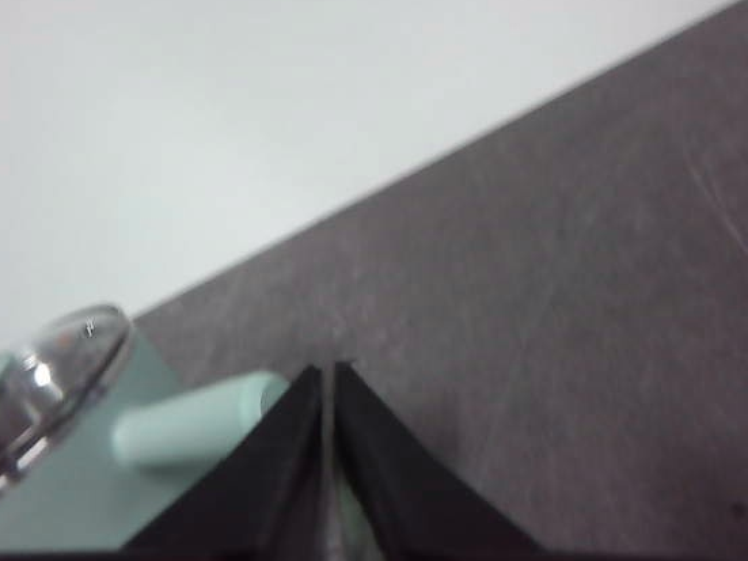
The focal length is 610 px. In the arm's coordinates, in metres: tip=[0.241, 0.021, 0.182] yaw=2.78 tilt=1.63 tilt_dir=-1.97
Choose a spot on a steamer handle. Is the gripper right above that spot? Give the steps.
Steamer handle: pixel (200, 416)
Spot straight below the gripper: below the picture
Offset right in the picture ≈ -0.084 m
Offset up in the picture ≈ 0.105 m
Picture right, in the arm's axes = (cos(yaw), sin(yaw)) = (cos(2.78), sin(2.78)) = (-0.935, 0.354)
Picture up, in the arm's axes = (-sin(yaw), cos(yaw)) = (-0.354, -0.935)
Move = offset right × picture right + offset up × picture up = -0.084 × (-0.935, 0.354) + 0.105 × (-0.354, -0.935) = (0.041, -0.128) m
Goal = tip + move = (0.241, 0.021) + (0.041, -0.128) = (0.282, -0.107) m
Length of the move = √(0.041² + (-0.128)²) = 0.134 m
Lined up (within 0.02 m)? 0.134 ≥ 0.02, so no
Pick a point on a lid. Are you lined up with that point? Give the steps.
Lid: pixel (10, 416)
Spot straight below the gripper: below the picture
Offset right in the picture ≈ -0.176 m
Offset up in the picture ≈ 0.141 m
Picture right, in the arm's axes = (cos(yaw), sin(yaw)) = (cos(2.78), sin(2.78)) = (-0.935, 0.354)
Picture up, in the arm's axes = (-sin(yaw), cos(yaw)) = (-0.354, -0.935)
Move = offset right × picture right + offset up × picture up = -0.176 × (-0.935, 0.354) + 0.141 × (-0.354, -0.935) = (0.115, -0.194) m
Goal = tip + move = (0.241, 0.021) + (0.115, -0.194) = (0.356, -0.173) m
Length of the move = √(0.115² + (-0.194)²) = 0.226 m
Lined up (within 0.02 m)? 0.226 ≥ 0.02, so no
